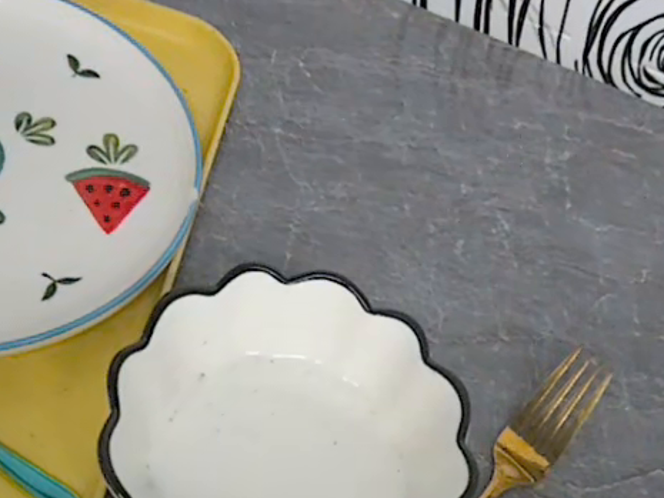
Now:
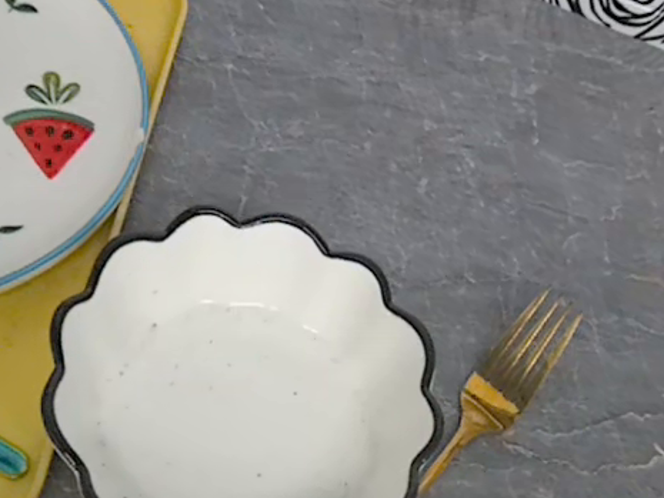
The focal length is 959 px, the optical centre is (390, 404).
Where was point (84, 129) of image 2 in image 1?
[141, 187]
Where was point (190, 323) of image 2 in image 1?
[236, 373]
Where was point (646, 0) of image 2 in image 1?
out of view
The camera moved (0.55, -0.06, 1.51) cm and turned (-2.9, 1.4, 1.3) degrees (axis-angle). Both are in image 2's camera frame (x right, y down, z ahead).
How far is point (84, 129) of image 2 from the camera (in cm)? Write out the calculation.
Same point in image 1: (141, 187)
Lens distortion: small, but non-square pixels can throw off triangulation
Depth: about 41.5 cm
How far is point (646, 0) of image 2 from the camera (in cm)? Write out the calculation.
Same point in image 1: out of view, so can't triangulate
Depth: about 58.2 cm
